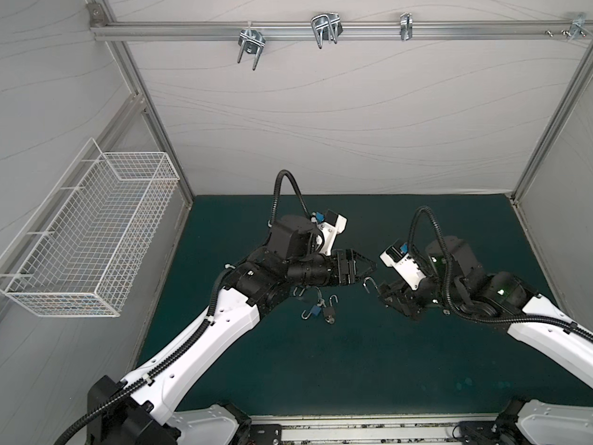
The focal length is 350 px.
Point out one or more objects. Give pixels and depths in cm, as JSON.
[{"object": "dark padlock", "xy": [330, 317], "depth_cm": 94.2}, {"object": "aluminium base rail", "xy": [398, 441], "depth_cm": 77.0}]
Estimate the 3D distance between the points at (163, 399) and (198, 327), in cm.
9.2
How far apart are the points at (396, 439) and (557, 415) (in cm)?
34.4
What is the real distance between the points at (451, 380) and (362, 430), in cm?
24.5
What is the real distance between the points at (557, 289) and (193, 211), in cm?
122.0
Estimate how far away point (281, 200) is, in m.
0.56
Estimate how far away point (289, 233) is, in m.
0.55
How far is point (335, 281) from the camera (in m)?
0.62
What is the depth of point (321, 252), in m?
0.64
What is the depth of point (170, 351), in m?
0.44
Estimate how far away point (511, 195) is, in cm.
128.6
